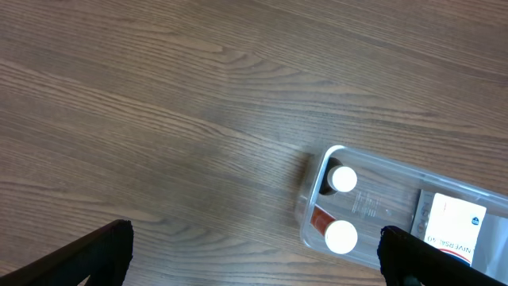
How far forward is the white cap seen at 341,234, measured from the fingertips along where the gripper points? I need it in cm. 12.7 centimetres
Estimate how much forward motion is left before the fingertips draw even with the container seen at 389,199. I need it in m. 0.264 metres
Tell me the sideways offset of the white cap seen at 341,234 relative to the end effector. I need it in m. right: 0.090 metres
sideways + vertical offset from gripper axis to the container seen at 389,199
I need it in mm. right: 218 millimetres, down: 192 millimetres
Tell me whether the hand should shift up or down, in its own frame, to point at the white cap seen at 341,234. down
